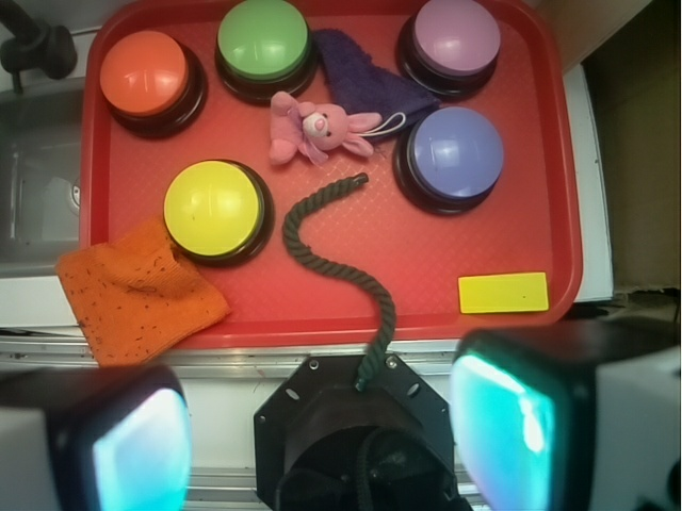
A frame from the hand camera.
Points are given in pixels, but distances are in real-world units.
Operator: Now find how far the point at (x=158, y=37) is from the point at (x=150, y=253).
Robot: 17.6 centimetres
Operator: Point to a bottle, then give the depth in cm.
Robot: Not in frame
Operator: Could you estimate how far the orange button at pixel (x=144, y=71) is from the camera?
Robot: 26.7 centimetres
